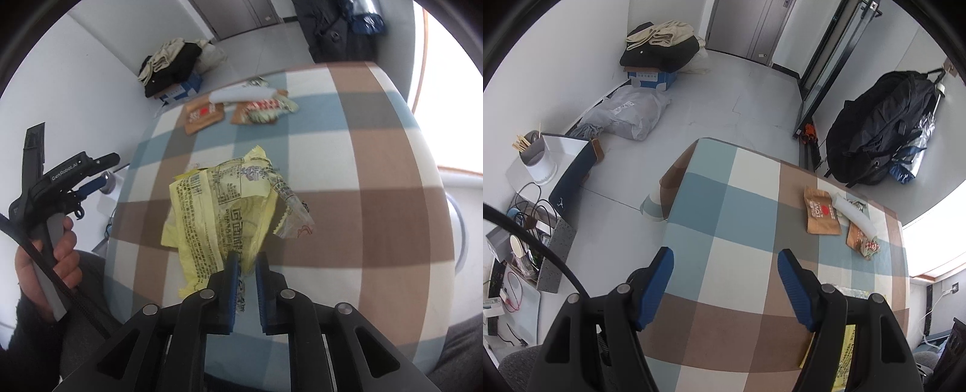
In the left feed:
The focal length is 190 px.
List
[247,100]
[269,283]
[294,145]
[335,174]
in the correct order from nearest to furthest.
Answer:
1. [269,283]
2. [335,174]
3. [294,145]
4. [247,100]

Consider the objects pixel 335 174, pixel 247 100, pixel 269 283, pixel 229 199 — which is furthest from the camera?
pixel 247 100

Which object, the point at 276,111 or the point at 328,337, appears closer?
the point at 328,337

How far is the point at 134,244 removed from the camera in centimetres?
22.2

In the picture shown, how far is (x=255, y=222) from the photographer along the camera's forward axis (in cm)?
12.0

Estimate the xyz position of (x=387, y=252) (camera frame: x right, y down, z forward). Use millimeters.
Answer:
(106, 33, 108)

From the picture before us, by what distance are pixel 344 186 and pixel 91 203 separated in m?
1.127

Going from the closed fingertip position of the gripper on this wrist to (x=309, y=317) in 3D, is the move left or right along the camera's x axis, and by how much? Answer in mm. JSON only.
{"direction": "right", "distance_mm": 24}

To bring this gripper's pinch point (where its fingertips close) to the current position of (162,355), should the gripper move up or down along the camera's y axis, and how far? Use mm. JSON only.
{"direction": "down", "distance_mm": 23}

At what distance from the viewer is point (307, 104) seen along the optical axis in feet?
0.597

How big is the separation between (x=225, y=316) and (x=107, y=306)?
0.938ft

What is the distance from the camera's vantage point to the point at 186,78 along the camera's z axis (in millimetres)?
947

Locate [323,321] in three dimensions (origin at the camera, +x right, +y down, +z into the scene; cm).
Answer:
(3.3, 4.8, 6.4)

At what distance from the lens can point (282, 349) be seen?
11.5 cm

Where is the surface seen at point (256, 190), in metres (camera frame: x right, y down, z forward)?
(0.007, -0.012, 0.118)

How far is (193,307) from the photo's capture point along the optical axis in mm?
67

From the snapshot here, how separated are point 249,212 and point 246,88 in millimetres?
183

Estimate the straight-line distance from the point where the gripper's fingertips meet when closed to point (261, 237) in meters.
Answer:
0.022

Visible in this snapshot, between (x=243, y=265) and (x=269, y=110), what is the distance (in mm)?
163

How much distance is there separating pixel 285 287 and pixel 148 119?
140.7cm

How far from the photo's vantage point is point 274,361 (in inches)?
4.45

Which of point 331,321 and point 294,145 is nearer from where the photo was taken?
point 331,321

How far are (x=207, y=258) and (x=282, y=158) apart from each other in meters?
0.114

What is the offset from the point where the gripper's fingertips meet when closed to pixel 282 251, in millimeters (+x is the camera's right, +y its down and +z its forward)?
(28, -3, 16)

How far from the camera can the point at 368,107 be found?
5.81 inches

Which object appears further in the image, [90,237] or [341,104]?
[90,237]

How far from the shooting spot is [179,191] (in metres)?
0.137
